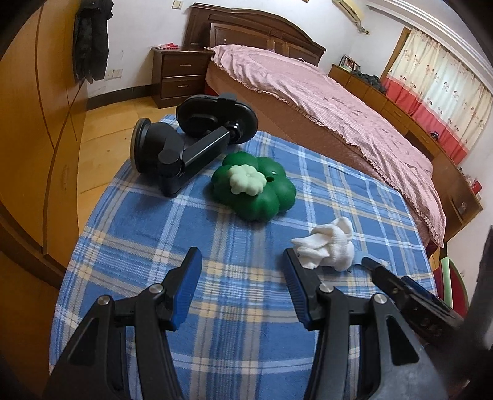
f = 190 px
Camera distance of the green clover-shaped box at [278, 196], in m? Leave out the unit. 0.196
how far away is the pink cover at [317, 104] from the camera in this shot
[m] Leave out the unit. 0.843
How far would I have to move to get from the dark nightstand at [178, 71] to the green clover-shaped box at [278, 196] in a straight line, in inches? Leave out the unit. 59.4
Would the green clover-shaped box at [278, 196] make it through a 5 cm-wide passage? No
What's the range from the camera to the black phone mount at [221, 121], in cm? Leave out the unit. 22.6
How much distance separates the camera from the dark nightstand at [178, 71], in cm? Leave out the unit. 115.4
